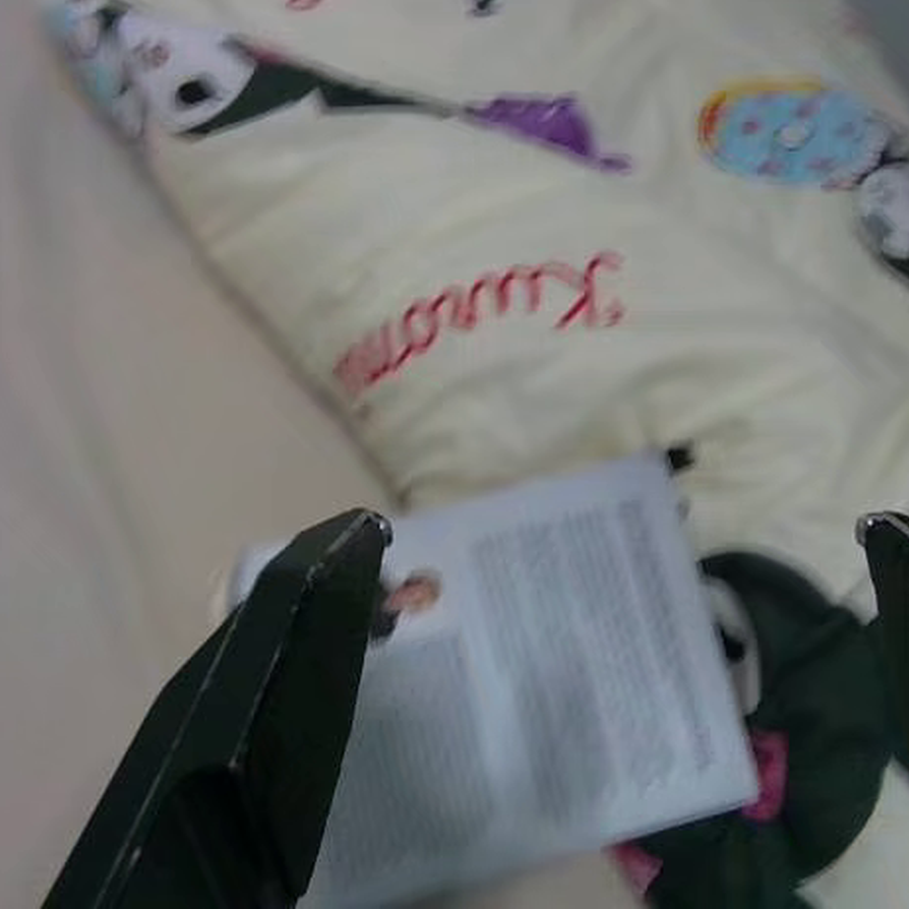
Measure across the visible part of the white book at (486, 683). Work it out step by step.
Actual span ≈ 14.4 cm
Opposite edges: (438, 510), (535, 860)
Span in the image = √((535 - 438)² + (860 - 510)²) = 363 px
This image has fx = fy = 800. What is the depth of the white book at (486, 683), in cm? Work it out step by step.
Depth = focal length · actual span / span in the image = 800 · 14.4 / 363 = 31.7 cm
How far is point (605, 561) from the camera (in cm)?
33.0
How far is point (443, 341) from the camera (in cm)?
35.5
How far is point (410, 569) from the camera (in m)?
0.341
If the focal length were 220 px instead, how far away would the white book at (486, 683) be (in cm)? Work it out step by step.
Depth = focal length · actual span / span in the image = 220 · 14.4 / 363 = 8.7 cm
